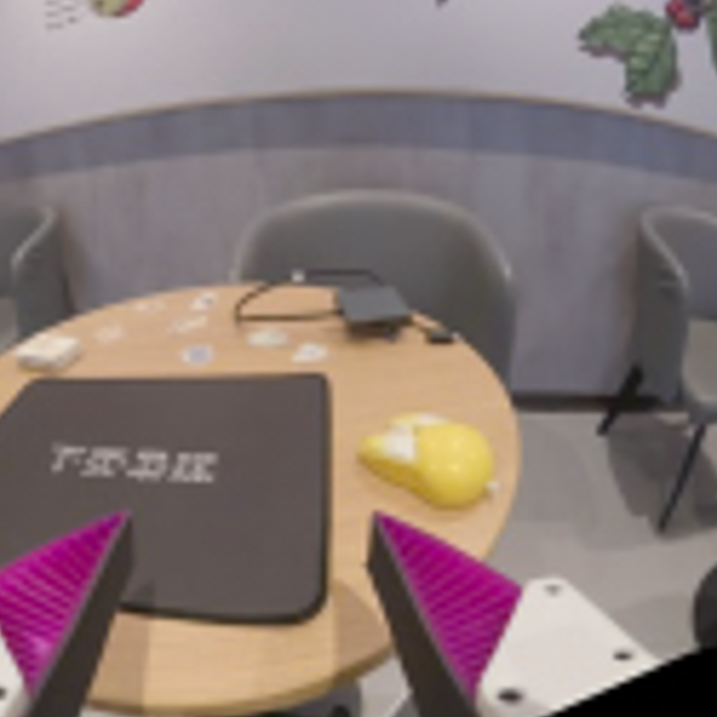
> Work out how far the round wooden table at (152, 352) is from the camera's viewpoint. Give it in centimetres. Don't guess: give "not visible" if it isn't shown.
49.8
> Locate the yellow mouse and estimate the distance from the camera (centimetres). Don't guess: give "not visible" if it isn't shown.
(444, 456), 31.8 centimeters
> Depth-wise, which is further back, point (272, 519) or point (536, 564)?
point (536, 564)
> Is there a dark grey mouse mat in view? Write 1 for yes and 0 for no.
1
> What's the distance to point (599, 427) from the camera position, in centimetres?
171.2
